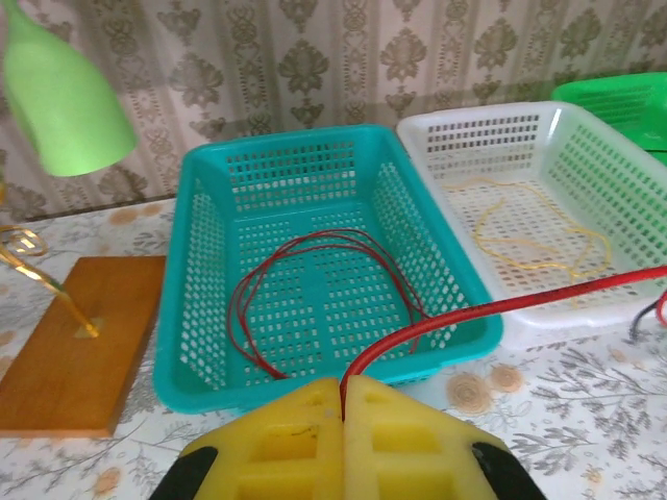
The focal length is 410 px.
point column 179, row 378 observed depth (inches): 11.6
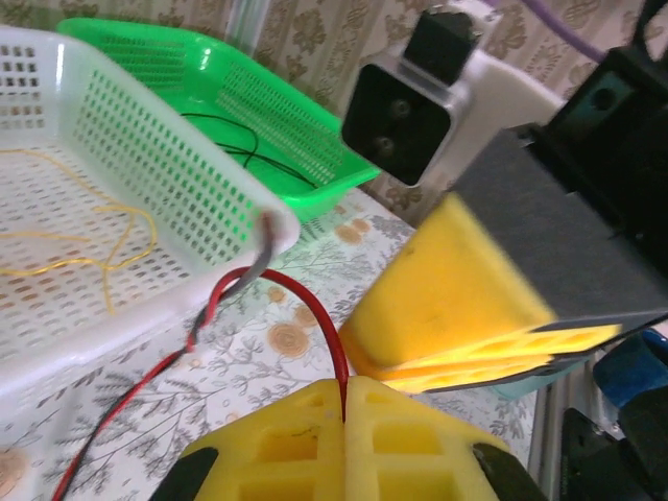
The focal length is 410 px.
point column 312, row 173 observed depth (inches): 24.3
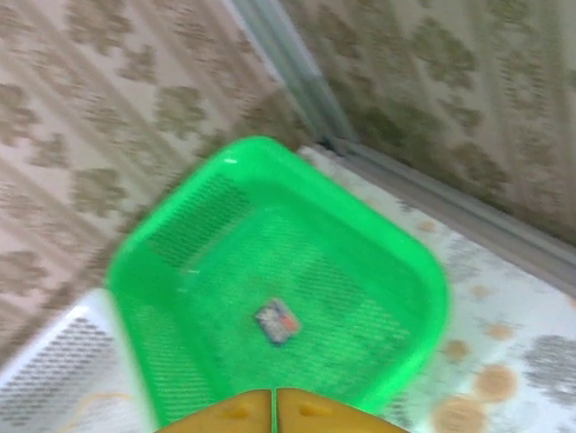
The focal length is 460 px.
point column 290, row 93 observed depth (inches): 24.9
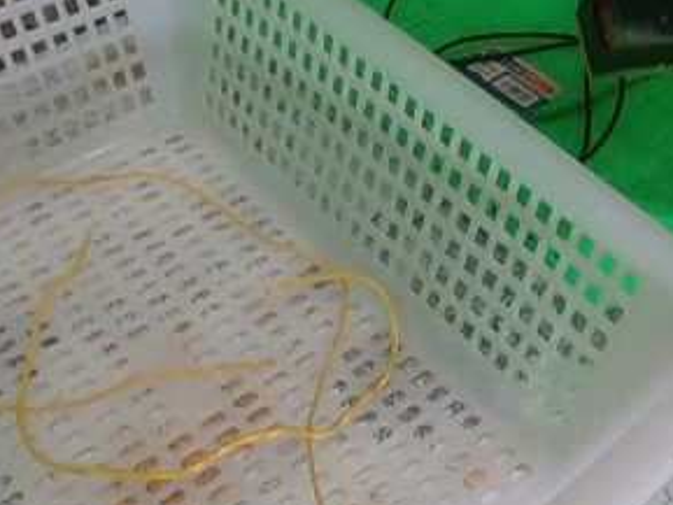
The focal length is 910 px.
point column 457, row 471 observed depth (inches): 13.8
